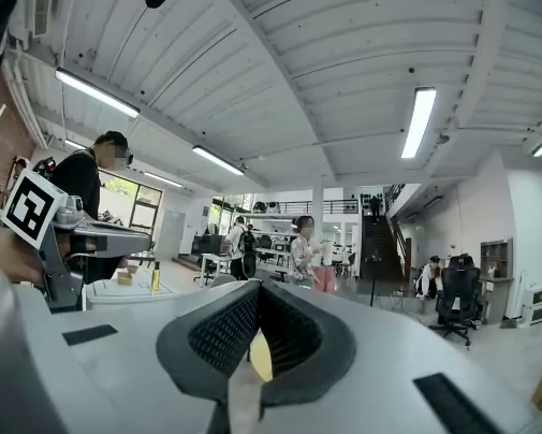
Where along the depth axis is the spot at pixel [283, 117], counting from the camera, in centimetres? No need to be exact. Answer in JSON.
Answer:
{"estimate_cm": 202}
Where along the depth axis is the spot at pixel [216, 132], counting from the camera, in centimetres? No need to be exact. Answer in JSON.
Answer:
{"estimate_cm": 248}
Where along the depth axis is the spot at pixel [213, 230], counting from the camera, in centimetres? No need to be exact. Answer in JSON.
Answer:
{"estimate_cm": 504}
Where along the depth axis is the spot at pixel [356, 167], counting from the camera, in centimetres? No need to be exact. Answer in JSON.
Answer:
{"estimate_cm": 314}
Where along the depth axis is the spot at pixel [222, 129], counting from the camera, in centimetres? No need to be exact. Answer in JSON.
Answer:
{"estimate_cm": 239}
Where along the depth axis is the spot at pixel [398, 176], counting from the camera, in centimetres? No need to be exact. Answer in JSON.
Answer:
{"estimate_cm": 289}
